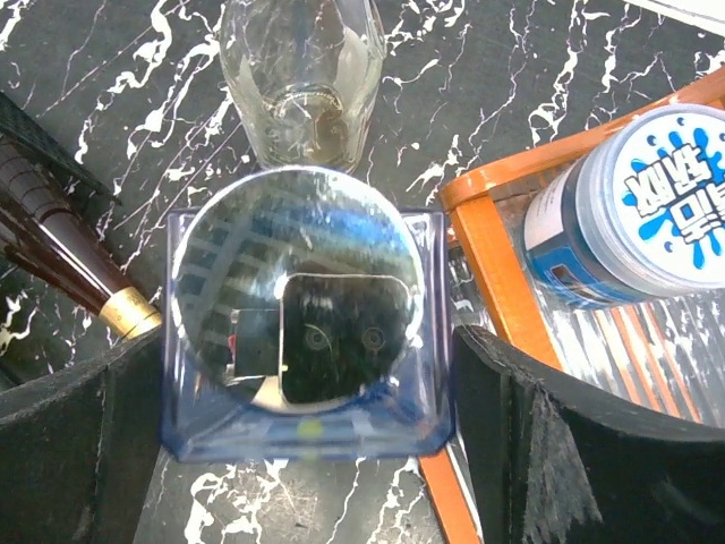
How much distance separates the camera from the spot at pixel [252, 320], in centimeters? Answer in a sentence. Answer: The estimated depth of the spot at pixel [252, 320] from the camera is 10.8 cm.
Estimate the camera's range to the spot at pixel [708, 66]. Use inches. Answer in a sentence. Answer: Seen from the camera, the spot at pixel [708, 66] lies at a depth of 17.0 in.
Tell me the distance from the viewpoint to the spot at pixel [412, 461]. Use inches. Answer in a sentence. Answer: From the lens, the spot at pixel [412, 461] is about 14.2 in away.
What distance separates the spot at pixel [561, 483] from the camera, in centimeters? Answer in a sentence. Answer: The estimated depth of the spot at pixel [561, 483] from the camera is 8.2 cm.
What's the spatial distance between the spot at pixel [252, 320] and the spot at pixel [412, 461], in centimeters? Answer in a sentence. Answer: The spot at pixel [412, 461] lies at a distance from the spot at pixel [252, 320] of about 29.0 cm.
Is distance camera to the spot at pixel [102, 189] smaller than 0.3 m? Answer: no
